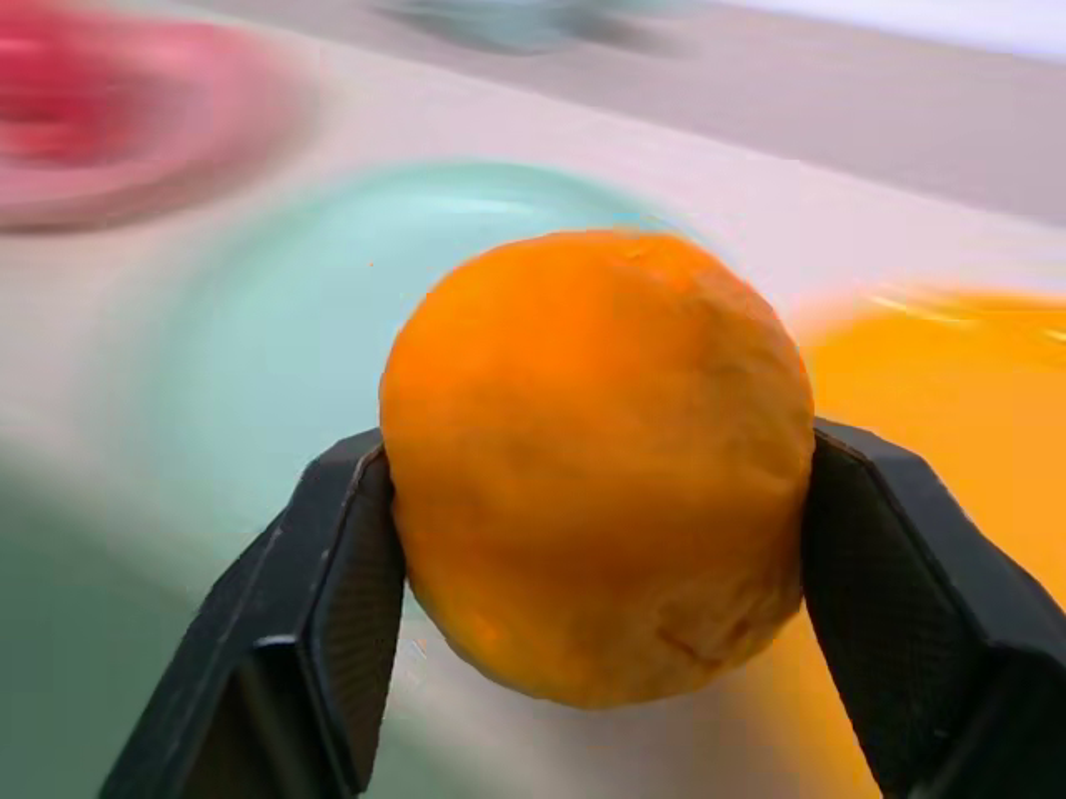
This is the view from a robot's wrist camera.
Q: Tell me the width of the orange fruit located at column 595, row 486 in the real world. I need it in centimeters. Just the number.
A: 5.2
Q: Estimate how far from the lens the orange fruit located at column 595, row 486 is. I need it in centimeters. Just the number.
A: 7.1
